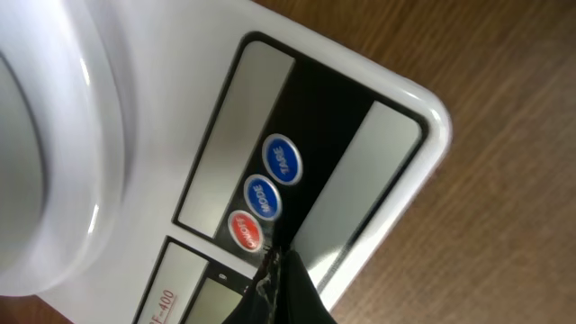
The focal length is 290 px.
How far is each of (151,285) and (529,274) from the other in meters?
0.132

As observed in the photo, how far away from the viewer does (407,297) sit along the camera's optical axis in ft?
0.348

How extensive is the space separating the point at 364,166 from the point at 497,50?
0.049 m

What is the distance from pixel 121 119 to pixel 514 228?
12.7cm

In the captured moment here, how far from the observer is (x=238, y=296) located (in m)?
0.106

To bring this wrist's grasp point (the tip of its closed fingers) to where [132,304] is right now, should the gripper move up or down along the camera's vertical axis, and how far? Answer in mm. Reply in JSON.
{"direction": "down", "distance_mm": 24}

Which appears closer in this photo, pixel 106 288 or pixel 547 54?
pixel 547 54

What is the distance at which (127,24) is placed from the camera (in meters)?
0.087

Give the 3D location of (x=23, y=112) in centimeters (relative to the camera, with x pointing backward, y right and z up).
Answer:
(-7.6, -7.0, 1.3)

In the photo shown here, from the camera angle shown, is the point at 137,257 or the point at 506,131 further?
the point at 137,257

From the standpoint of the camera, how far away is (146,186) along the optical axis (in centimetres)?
10.0

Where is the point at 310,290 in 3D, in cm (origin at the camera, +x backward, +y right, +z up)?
(-6.6, 0.5, -2.9)

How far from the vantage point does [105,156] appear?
0.090 metres

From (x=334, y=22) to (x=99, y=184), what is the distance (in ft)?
0.295

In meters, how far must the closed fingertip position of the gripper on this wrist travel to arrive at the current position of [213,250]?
0.026

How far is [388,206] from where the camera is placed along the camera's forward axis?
85 millimetres

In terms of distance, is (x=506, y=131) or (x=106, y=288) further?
(x=106, y=288)

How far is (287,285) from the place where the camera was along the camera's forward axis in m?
0.068

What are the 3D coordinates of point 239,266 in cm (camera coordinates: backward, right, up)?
(-10.2, -1.7, -3.6)

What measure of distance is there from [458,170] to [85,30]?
116mm

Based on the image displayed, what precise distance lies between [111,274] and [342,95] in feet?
0.371

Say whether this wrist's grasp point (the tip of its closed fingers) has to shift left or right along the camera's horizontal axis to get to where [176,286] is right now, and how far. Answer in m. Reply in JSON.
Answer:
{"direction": "left", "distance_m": 0.041}

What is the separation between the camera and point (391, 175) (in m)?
0.082

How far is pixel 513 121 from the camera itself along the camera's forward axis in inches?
3.30

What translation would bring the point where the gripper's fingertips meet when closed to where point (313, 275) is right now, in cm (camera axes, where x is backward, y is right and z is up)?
(-0.2, 0.9, -0.4)
